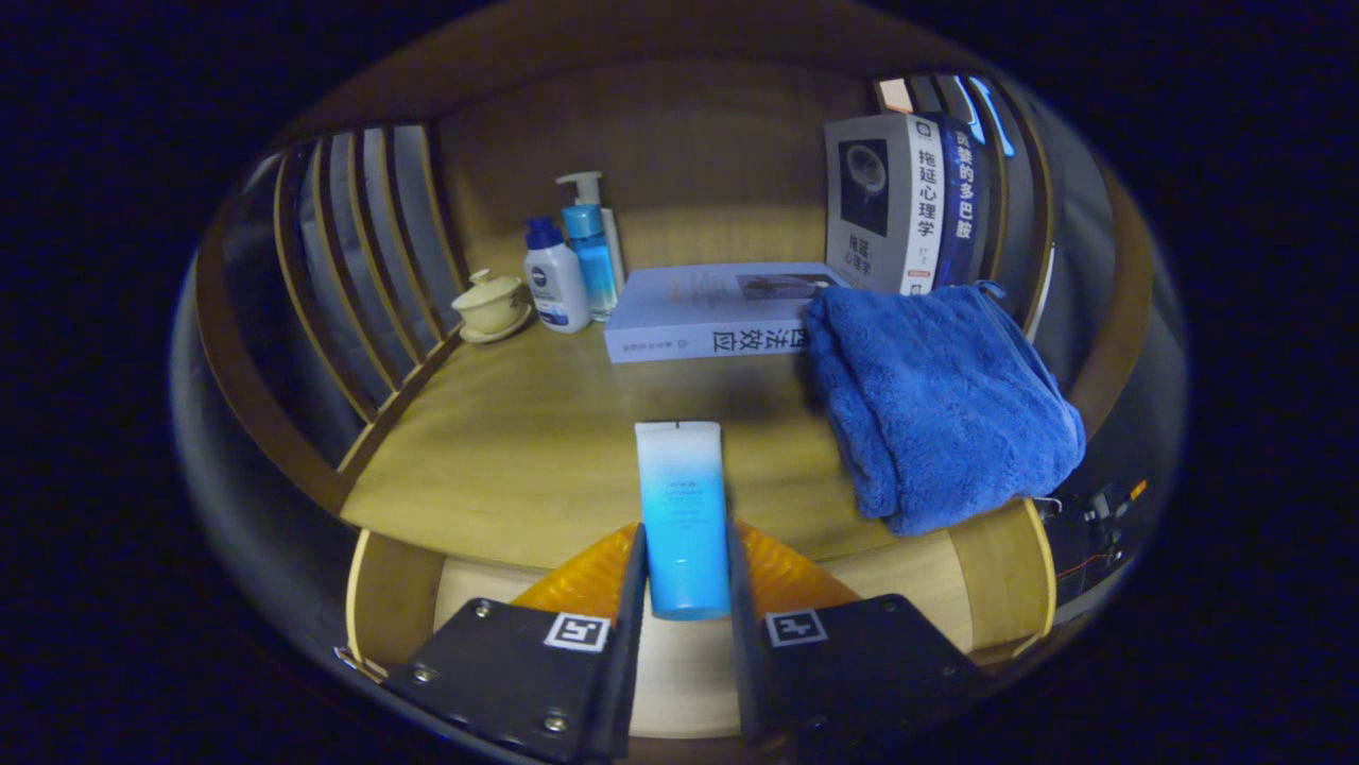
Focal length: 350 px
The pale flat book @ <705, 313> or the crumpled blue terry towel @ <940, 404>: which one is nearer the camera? crumpled blue terry towel
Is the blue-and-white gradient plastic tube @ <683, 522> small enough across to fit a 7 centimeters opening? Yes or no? Yes
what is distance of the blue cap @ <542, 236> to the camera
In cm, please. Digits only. 27.1
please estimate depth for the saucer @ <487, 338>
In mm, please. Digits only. 332
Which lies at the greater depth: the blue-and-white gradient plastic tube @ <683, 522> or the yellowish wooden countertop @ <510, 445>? yellowish wooden countertop
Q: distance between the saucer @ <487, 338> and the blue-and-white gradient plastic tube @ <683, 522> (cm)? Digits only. 32.6
